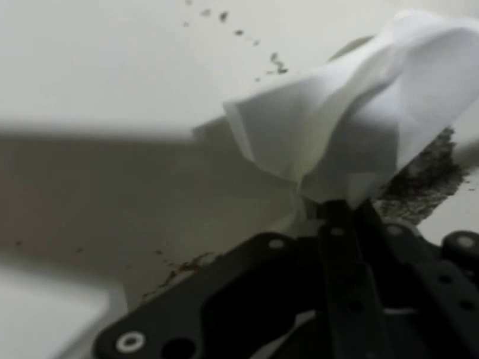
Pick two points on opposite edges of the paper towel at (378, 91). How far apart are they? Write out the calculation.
Real size: about 4.1 cm
Edges: (356, 48), (412, 158)
Size in pixels = sqrt((412 - 356)^2 + (158 - 48)^2) = 123 px
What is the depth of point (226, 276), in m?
0.106
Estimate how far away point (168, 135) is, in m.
0.138
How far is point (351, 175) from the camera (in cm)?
14.4
